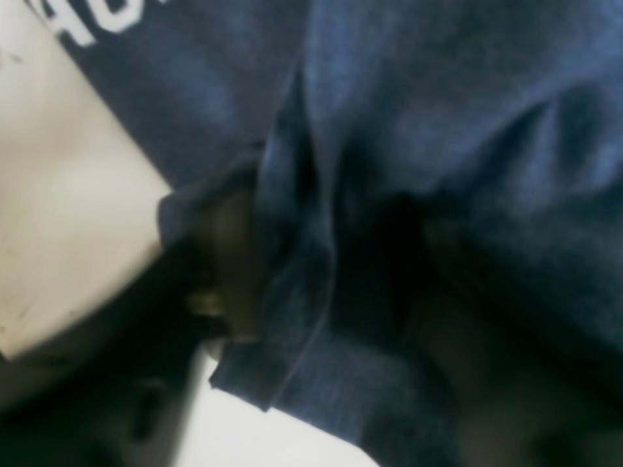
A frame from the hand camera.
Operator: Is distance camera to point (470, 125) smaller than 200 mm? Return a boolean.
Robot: True
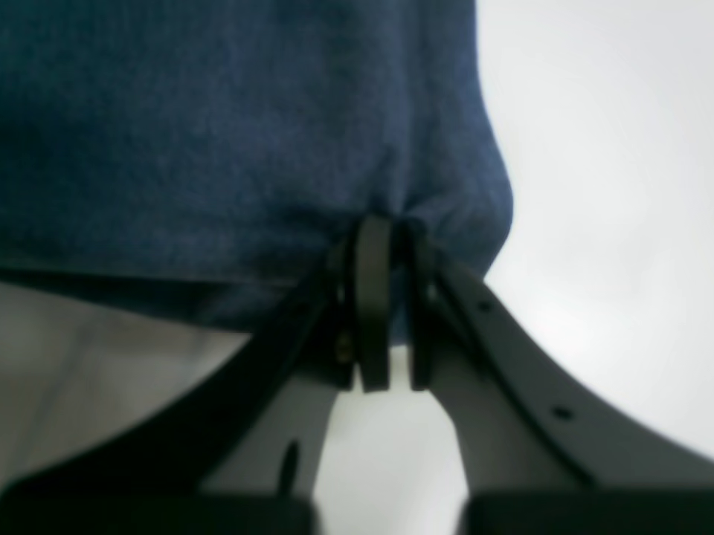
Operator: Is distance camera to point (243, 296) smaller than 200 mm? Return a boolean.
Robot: True
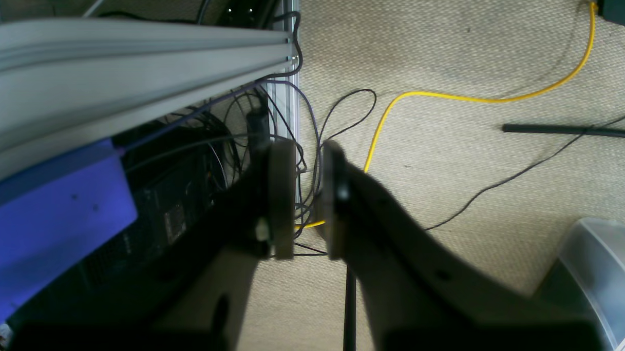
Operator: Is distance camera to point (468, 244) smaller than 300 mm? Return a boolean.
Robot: False
